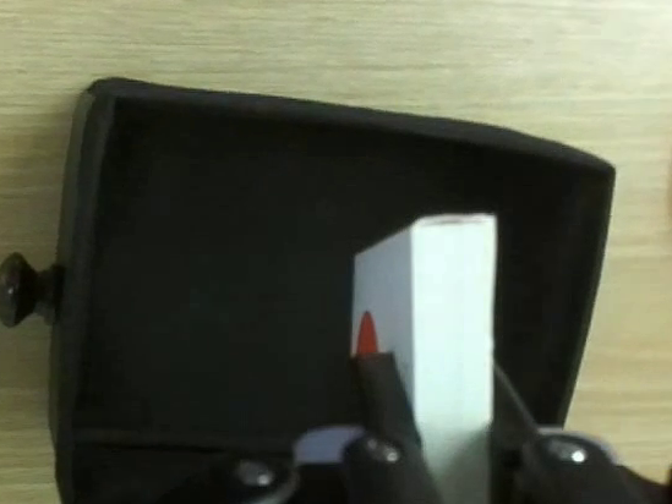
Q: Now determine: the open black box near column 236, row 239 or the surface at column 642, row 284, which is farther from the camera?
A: My answer is the surface at column 642, row 284.
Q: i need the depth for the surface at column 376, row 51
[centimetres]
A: The surface at column 376, row 51 sits about 33.6 centimetres away.
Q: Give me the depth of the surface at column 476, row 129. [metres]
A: About 0.284 metres from the camera.
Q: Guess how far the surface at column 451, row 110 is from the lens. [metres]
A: 0.350 metres or so.
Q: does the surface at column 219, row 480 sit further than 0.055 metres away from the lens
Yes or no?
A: yes
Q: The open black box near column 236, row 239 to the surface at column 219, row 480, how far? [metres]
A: I'd say 0.214 metres.
